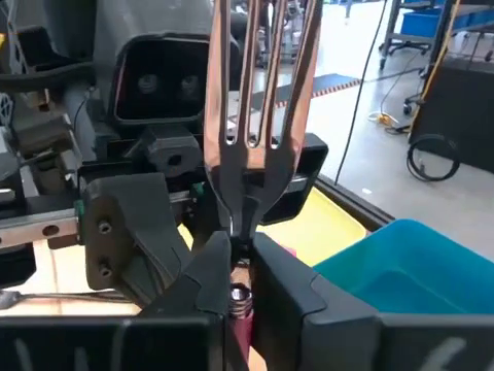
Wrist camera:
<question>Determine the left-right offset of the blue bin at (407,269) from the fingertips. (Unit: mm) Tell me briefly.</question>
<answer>Around 211 millimetres to the right.</answer>
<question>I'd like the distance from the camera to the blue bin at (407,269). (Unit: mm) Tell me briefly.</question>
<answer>Roughly 376 millimetres from the viewpoint.</answer>
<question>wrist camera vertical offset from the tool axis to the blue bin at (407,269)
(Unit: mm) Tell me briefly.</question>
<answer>163 millimetres down in the wrist view.</answer>
